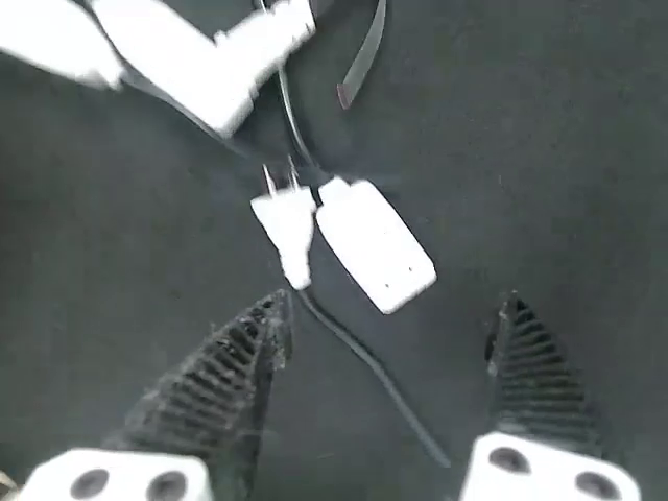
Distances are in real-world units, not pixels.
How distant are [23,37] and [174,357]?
142 millimetres

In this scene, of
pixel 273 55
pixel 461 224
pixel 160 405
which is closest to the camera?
pixel 160 405

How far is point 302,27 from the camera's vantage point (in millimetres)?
201

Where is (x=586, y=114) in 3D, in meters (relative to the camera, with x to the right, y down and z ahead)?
(0.121, -0.061, 0.224)

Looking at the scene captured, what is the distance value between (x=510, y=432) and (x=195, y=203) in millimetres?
164

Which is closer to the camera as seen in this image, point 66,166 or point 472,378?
point 66,166

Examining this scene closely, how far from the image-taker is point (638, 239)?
23.7 centimetres

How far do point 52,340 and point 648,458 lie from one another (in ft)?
1.022

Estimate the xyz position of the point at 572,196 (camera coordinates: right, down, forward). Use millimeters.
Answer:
(118, -23, 230)

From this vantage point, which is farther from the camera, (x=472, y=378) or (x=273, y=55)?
(x=472, y=378)

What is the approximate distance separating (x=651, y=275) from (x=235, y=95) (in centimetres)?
22.1

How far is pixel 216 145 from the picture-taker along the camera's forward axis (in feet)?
0.682

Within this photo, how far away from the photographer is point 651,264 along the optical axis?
0.789 feet

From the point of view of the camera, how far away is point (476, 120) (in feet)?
0.719

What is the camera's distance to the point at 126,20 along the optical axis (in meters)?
0.187

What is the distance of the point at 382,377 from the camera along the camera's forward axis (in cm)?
23.3

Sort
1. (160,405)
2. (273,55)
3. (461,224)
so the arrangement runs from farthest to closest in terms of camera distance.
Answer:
1. (461,224)
2. (273,55)
3. (160,405)

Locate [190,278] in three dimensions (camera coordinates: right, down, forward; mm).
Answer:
(-62, 16, 215)

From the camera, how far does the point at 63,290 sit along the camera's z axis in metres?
0.209

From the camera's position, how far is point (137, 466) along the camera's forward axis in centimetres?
7.3

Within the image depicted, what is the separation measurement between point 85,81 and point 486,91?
6.89 inches

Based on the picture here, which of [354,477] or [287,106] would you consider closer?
[287,106]

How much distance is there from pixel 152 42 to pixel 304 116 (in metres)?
0.066
